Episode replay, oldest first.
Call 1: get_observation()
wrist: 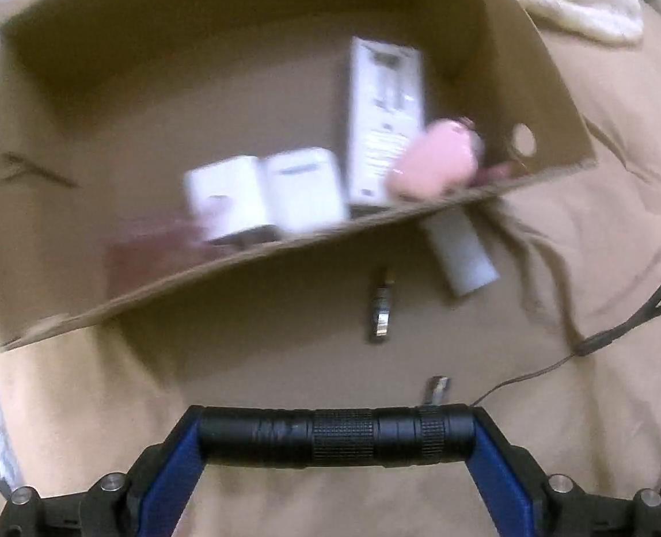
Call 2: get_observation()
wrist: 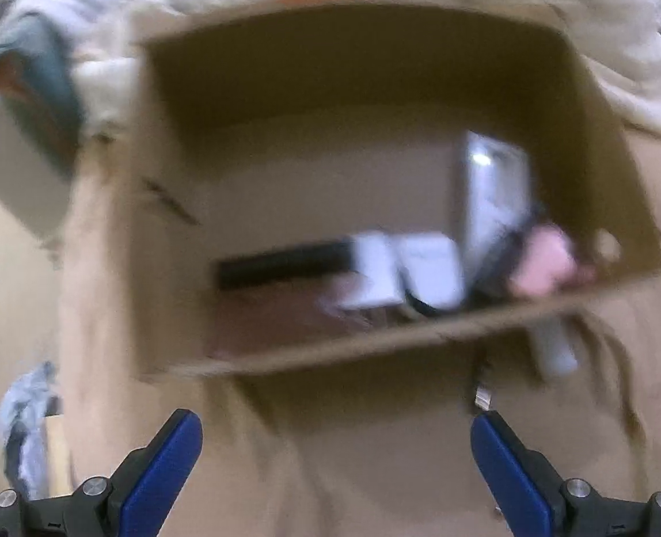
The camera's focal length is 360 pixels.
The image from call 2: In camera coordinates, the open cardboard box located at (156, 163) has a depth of 6.8 inches.
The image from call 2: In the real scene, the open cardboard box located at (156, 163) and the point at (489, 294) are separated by 8.2 inches, point to point.
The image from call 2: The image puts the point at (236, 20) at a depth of 6.3 inches.
